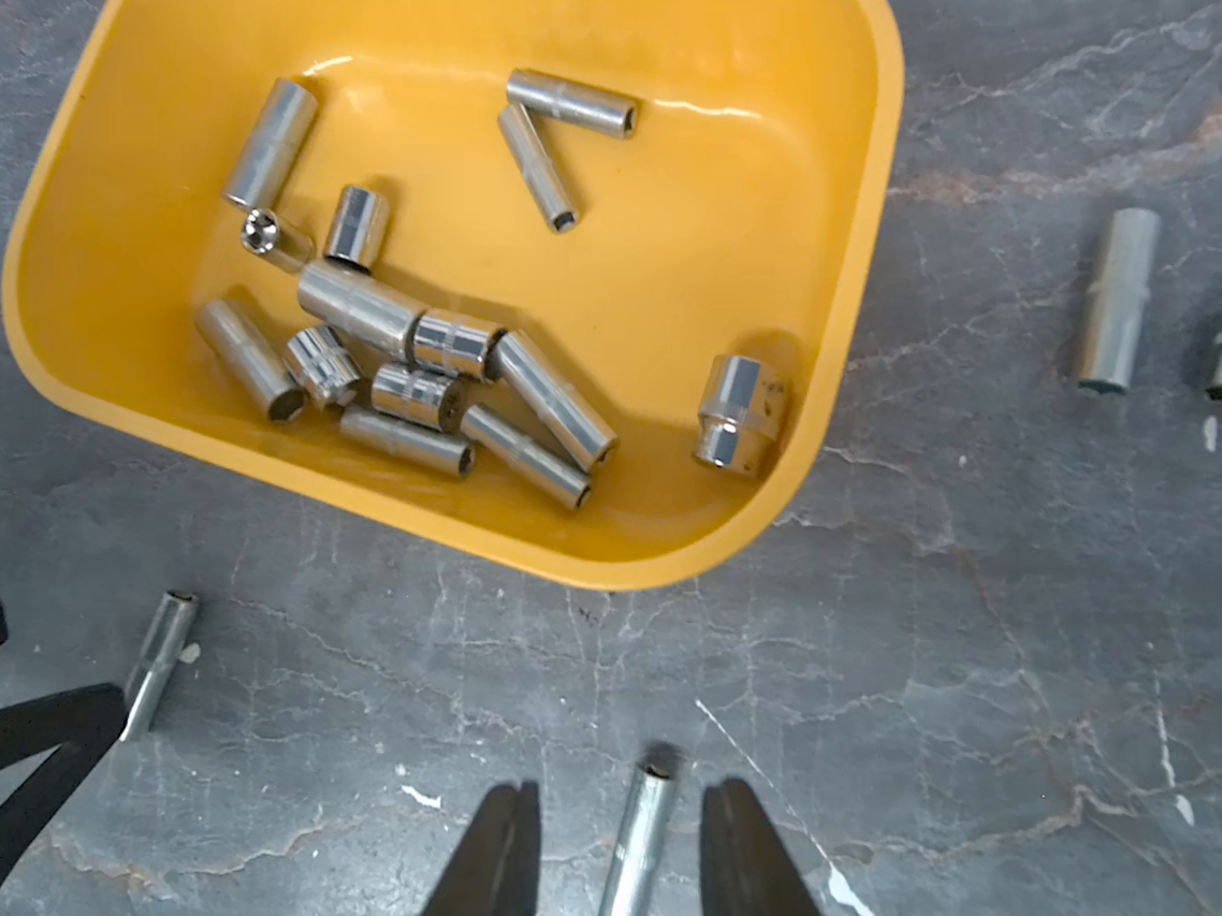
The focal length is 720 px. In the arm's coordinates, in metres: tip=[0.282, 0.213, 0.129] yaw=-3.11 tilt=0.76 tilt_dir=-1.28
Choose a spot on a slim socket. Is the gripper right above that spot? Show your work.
Slim socket: at (555, 401)
Where the gripper would land: (720, 709)
Error right in the image ≈ -0.045 m
Error up in the image ≈ 0.083 m
Image right, in the arm's axes = (cos(yaw), sin(yaw)) = (cos(-3.11), sin(-3.11)) = (-1.000, -0.032)
Image up, in the arm's axes = (-sin(yaw), cos(yaw)) = (0.032, -1.000)
Move = error right * image right + error up * image up = -0.045 * (-1.000, -0.032) + 0.083 * (0.032, -1.000) = (0.048, -0.082) m
New position = tip + move = (0.282, 0.213) + (0.048, -0.082) = (0.330, 0.131) m
Length of the move = sqrt(0.048^2 + (-0.082)^2) = 0.095 m
Lined up (within 0.02 m)? 0.095 >= 0.02, so no
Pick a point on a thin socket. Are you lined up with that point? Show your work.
Thin socket: at (284, 124)
Where the gripper would land: (720, 709)
Error right in the image ≈ -0.154 m
Error up in the image ≈ 0.189 m
Image right, in the arm's axes = (cos(yaw), sin(yaw)) = (cos(-3.11), sin(-3.11)) = (-1.000, -0.032)
Image up, in the arm's axes = (-sin(yaw), cos(yaw)) = (0.032, -1.000)
Move = error right * image right + error up * image up = -0.154 * (-1.000, -0.032) + 0.189 * (0.032, -1.000) = (0.160, -0.184) m
New position = tip + move = (0.282, 0.213) + (0.160, -0.184) = (0.442, 0.029) m
Length of the move = sqrt(0.160^2 + (-0.184)^2) = 0.244 m
Lined up (within 0.02 m)? 0.244 >= 0.02, so no
